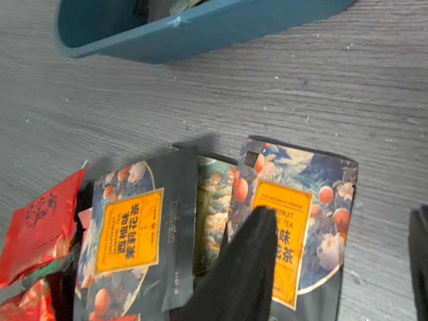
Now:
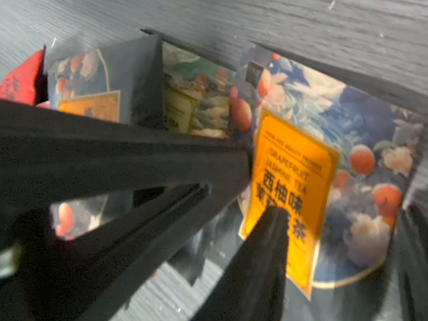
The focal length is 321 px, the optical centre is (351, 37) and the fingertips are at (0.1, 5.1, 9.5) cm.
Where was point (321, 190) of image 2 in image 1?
[302, 221]
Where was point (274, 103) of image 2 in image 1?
[268, 174]
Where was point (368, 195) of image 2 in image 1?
[330, 218]
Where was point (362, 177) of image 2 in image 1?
[327, 206]
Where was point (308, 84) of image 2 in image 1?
[290, 158]
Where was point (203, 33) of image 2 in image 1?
[220, 144]
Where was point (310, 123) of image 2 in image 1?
[293, 180]
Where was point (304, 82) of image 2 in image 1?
[287, 157]
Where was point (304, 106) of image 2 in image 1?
[288, 171]
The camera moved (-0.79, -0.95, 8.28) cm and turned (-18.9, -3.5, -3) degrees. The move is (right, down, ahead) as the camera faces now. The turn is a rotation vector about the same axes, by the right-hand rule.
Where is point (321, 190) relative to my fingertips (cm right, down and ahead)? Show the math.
Match in image 1: (302, 221)
Lens distortion: small, but non-square pixels can throw off triangulation
Depth by eye ≈ 9.9 cm
Right of the camera ≈ -0.9 cm
Down from the camera ≈ 4.4 cm
Offset = (right, down, depth) - fingertips = (-0.9, 4.4, 9.9) - (0.1, 5.1, 9.5) = (-1.0, -0.7, 0.4) cm
Between the fingers? maybe
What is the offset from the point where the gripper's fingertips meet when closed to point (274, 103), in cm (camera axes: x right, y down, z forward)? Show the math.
Match in image 1: (268, 174)
Lens distortion: small, but non-square pixels can throw off triangulation
Depth by eye ≈ 11.4 cm
Right of the camera = (x - centre x) · depth / focal length = (274 - 351) · 11.4 / 321 = -2.7 cm
Down from the camera = (y - centre y) · depth / focal length = (103 - 37) · 11.4 / 321 = 2.3 cm
Offset = (right, down, depth) - fingertips = (-2.7, 2.3, 11.4) - (0.1, 5.1, 9.5) = (-2.8, -2.8, 1.9) cm
Between the fingers? no
